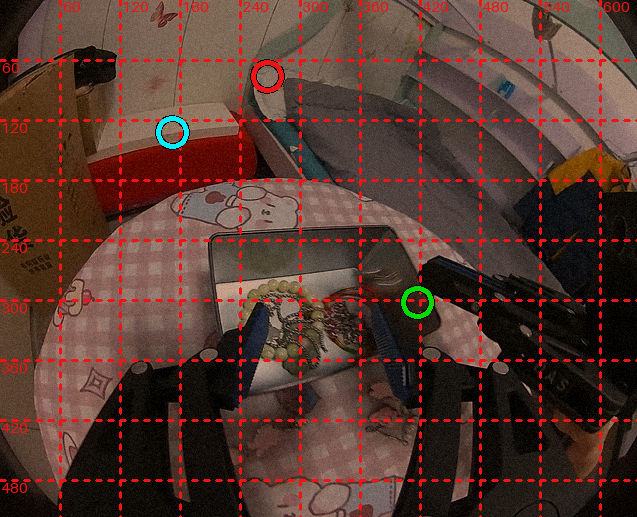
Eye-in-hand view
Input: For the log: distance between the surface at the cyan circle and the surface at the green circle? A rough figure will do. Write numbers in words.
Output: Forty inches
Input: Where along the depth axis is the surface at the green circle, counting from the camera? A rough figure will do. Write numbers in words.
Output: Seven inches
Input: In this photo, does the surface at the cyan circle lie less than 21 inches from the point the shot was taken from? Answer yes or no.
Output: No
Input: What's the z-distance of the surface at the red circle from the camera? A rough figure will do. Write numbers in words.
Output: Thirty-nine inches
